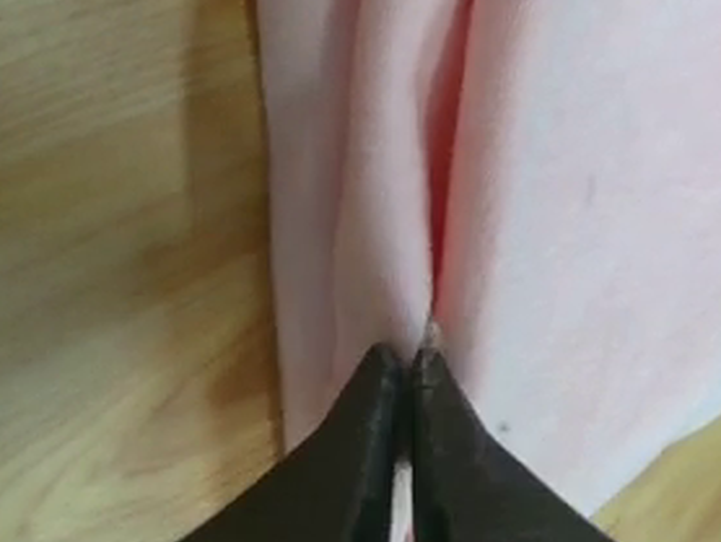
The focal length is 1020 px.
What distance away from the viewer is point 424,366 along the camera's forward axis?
0.462 ft

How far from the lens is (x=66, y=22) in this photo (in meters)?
0.121

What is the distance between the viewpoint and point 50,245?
0.439ft

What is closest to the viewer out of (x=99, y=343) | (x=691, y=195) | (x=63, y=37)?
(x=63, y=37)

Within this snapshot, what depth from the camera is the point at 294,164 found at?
0.149 metres

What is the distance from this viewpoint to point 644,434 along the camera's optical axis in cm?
22.1

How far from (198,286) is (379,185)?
36 mm

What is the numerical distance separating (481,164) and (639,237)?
5.9cm

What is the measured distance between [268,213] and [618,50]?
62 millimetres

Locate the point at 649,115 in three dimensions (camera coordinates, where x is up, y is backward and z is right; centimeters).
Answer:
(2.7, -17.5, 5.1)

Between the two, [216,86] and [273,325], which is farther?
[273,325]

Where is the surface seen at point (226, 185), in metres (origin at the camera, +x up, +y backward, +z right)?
(0.013, -0.151, -0.020)

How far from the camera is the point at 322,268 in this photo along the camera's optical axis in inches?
6.13

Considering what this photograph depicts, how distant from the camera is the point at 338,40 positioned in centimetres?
13.7

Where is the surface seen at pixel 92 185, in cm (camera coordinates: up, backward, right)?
(1.1, -13.4, -3.5)

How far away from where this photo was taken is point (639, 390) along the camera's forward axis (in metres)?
0.211

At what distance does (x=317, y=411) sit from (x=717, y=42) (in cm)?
9.9

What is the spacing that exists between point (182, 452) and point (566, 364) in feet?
0.229

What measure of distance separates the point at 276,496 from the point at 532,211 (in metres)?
0.076

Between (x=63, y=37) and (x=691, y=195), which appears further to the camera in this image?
(x=691, y=195)

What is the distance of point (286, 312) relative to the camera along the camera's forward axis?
16.4 centimetres

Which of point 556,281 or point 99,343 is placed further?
point 556,281

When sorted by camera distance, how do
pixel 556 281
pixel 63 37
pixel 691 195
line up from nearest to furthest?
pixel 63 37, pixel 556 281, pixel 691 195
